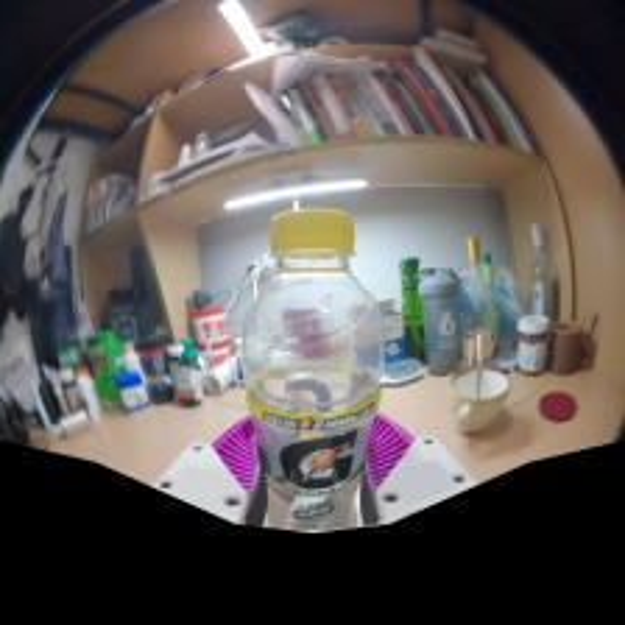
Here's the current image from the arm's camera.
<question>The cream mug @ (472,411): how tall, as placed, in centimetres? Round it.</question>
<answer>It stands 7 cm high.</answer>
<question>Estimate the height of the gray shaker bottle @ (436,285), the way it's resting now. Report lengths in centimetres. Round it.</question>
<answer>Its top is 22 cm up.</answer>
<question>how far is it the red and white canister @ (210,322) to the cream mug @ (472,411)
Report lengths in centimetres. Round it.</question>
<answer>Estimated: 62 cm.</answer>
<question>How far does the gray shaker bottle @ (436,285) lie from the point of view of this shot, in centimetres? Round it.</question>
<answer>It's roughly 43 cm from the lens.</answer>
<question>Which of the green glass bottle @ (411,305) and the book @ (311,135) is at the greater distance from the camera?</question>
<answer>I think the green glass bottle.</answer>
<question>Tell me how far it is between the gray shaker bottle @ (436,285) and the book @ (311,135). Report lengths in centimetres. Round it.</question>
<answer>Around 40 cm, point to point.</answer>
